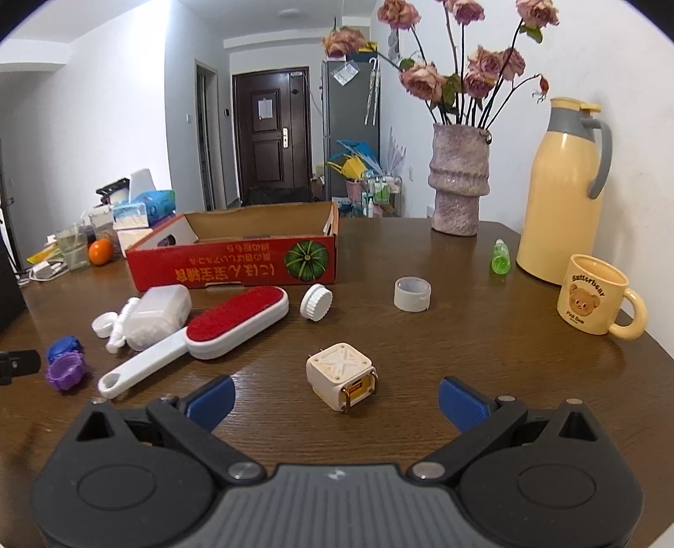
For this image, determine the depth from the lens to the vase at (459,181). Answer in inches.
The depth is 22.3 inches.
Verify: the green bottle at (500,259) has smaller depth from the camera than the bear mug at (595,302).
Nope
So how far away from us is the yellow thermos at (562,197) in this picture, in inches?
Estimated at 14.6 inches.
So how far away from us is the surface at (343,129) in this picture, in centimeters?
The surface at (343,129) sits about 276.7 centimeters away.
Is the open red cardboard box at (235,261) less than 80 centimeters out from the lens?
Yep
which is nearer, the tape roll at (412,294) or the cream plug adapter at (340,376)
The closer one is the cream plug adapter.
